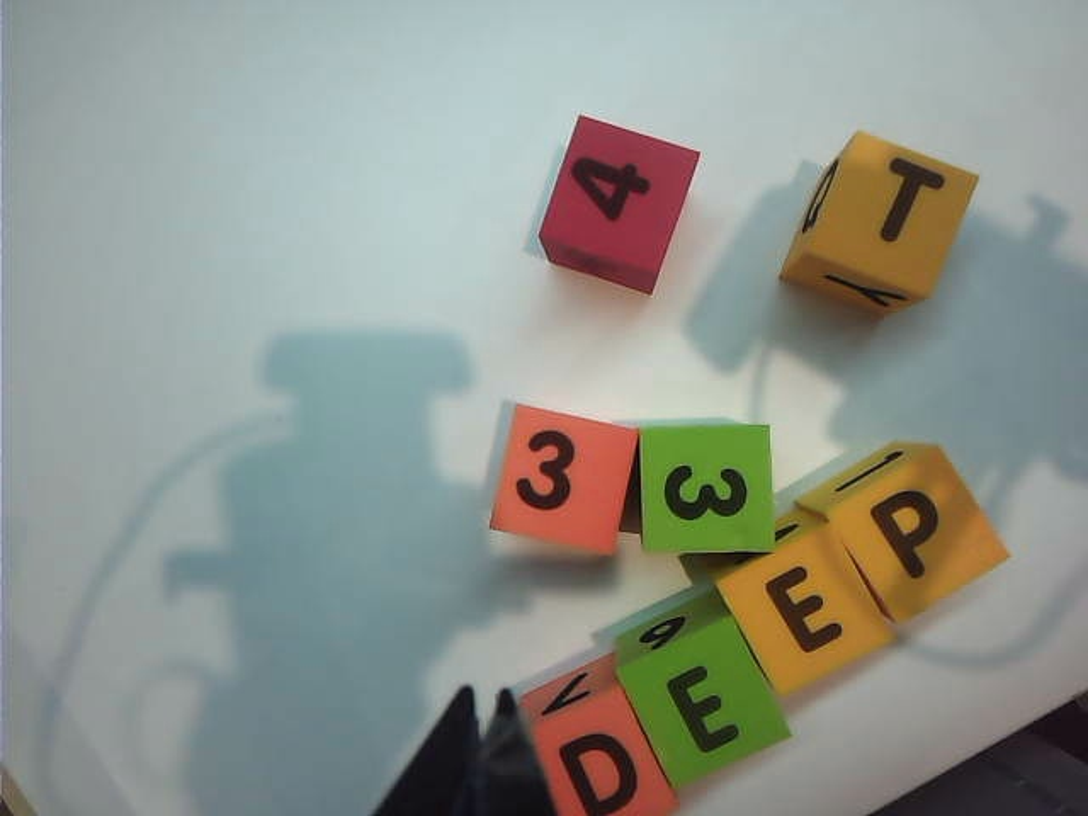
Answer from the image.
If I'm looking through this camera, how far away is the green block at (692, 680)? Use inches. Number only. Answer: 11.9
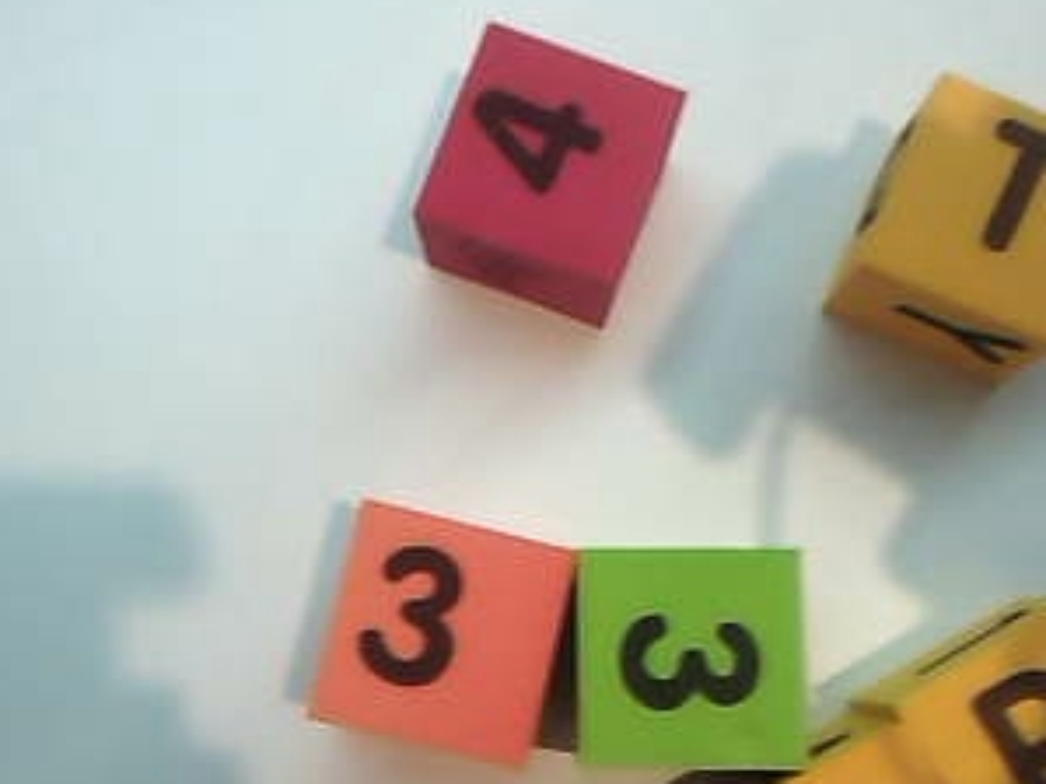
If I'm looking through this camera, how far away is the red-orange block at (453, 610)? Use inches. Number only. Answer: 14.0
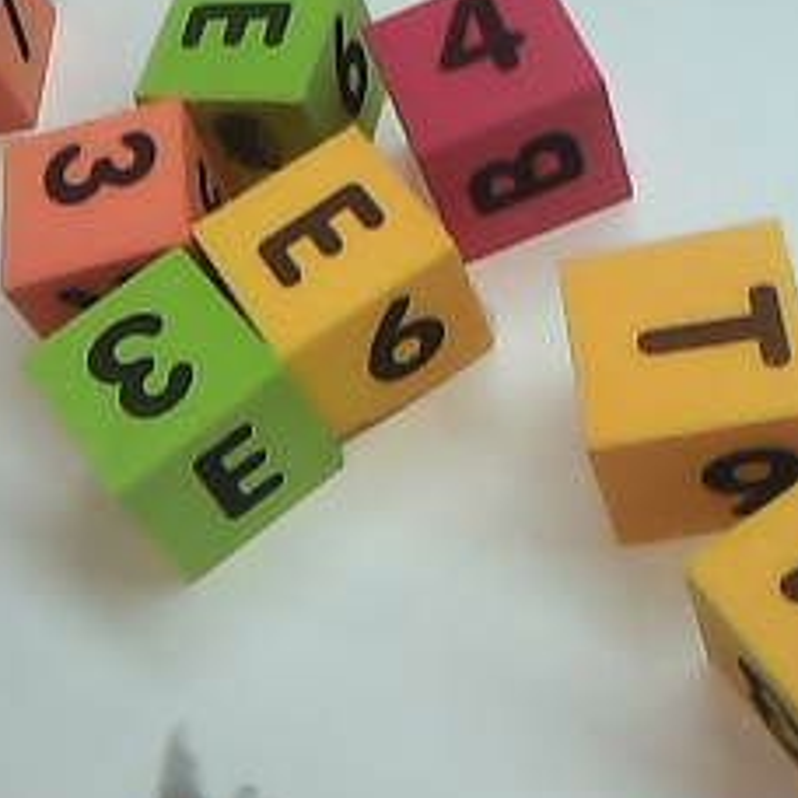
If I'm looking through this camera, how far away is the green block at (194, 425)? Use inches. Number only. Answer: 14.4
